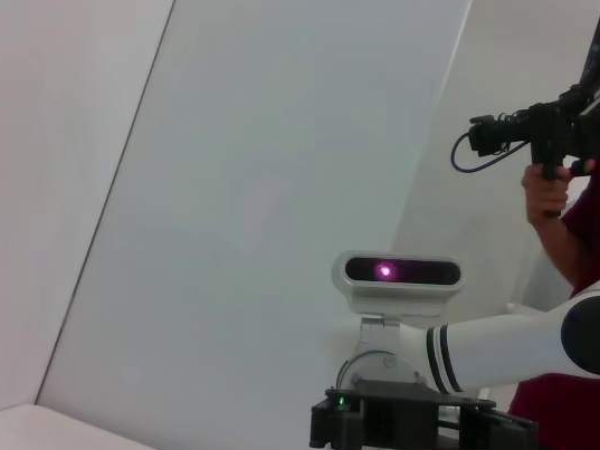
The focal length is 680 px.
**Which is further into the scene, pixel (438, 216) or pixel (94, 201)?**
pixel (438, 216)

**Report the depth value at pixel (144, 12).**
88.8cm

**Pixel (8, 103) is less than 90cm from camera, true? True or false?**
true

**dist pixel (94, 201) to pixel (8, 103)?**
25.8cm

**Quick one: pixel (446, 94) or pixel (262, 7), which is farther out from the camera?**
pixel (446, 94)

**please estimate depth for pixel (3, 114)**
67.4cm

